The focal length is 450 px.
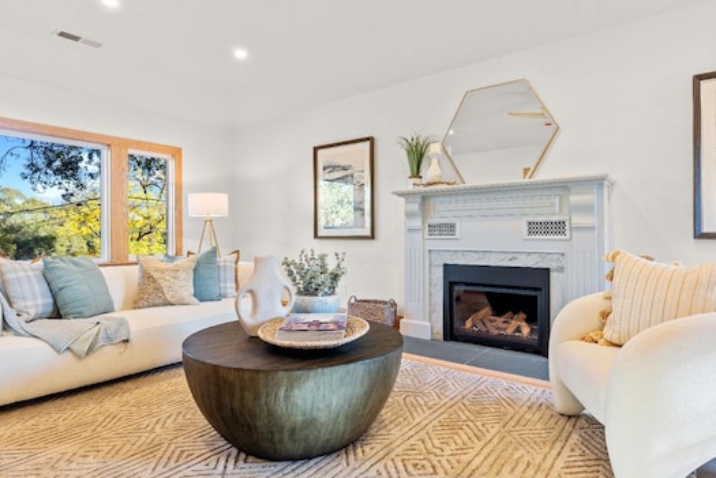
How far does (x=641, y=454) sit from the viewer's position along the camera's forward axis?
4.61 feet

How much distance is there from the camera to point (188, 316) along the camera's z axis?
297cm

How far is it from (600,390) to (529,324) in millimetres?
1938

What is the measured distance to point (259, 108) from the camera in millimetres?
5156

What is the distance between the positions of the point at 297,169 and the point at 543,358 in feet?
10.5

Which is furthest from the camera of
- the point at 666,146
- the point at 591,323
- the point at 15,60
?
the point at 15,60

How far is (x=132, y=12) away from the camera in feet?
10.4

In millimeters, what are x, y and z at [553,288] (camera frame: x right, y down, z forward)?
(1415, 356, 3263)

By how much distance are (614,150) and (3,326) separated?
3.95 metres

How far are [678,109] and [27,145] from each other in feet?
17.4

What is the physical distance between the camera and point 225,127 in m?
5.61

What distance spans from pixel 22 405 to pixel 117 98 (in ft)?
10.7

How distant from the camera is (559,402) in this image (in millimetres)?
2177

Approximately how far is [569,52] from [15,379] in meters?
4.08

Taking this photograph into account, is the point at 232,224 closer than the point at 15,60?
No

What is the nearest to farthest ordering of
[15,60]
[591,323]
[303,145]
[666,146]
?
1. [591,323]
2. [666,146]
3. [15,60]
4. [303,145]

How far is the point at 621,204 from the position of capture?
3.17 metres

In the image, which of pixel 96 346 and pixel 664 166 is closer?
pixel 96 346

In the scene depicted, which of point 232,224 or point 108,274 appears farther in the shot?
point 232,224

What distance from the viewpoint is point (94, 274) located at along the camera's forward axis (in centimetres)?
294

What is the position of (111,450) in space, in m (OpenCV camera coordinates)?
(-1.02, 0.87, 1.84)

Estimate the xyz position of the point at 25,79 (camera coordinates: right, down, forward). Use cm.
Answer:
(-296, -142, 392)

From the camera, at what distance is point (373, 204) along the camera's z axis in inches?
175
